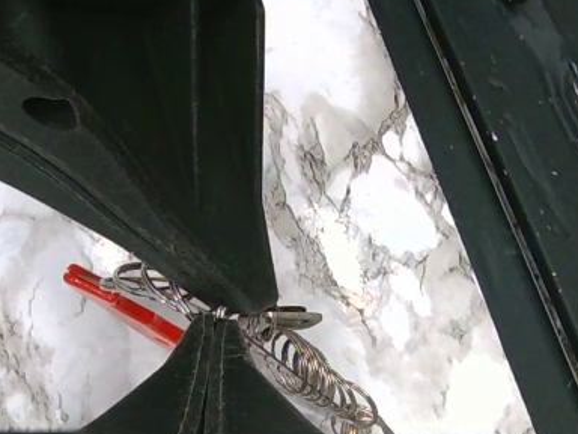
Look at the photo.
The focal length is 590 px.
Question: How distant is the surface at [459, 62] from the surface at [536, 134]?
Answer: 2.4 inches

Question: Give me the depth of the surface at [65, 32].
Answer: 4.2 inches

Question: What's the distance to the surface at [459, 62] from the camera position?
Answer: 14.0 inches

